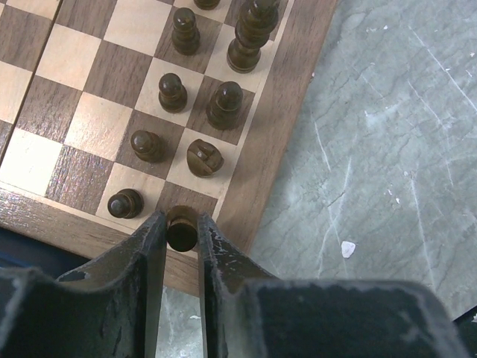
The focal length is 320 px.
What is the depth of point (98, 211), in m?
0.174
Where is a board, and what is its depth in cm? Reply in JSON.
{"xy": [71, 163], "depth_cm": 17.4}
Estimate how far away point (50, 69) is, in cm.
17.6
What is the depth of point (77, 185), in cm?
17.4
